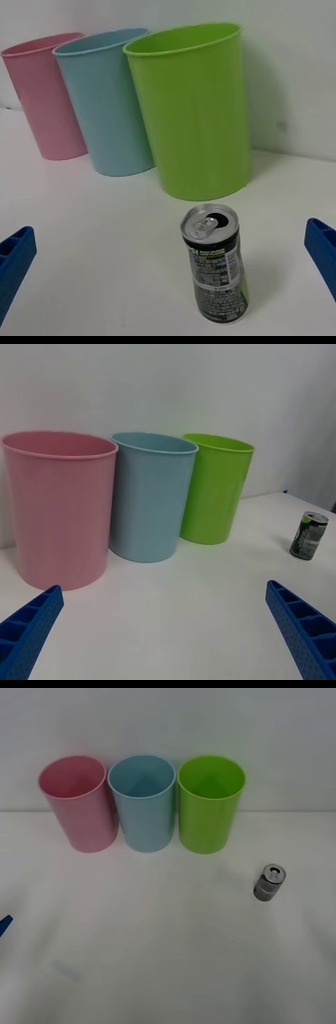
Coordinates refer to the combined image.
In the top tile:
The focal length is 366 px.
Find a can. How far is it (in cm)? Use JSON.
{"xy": [215, 277], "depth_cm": 31.5}
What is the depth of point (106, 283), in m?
0.41
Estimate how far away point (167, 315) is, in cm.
36.1
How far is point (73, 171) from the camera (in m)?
0.67
